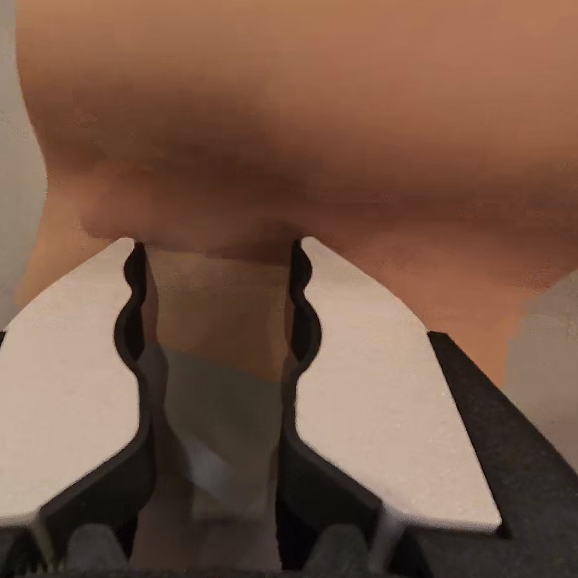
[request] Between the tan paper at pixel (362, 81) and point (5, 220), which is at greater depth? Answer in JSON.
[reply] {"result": "point (5, 220)"}
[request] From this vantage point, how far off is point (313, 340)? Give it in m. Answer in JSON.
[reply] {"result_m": 0.097}
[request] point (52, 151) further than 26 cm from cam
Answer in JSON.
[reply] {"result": false}
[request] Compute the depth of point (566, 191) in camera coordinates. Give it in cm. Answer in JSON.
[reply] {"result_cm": 10.6}
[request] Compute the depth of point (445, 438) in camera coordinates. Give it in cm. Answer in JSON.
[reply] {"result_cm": 7.6}
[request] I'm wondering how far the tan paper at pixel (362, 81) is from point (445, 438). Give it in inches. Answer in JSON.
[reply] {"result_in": 2.5}
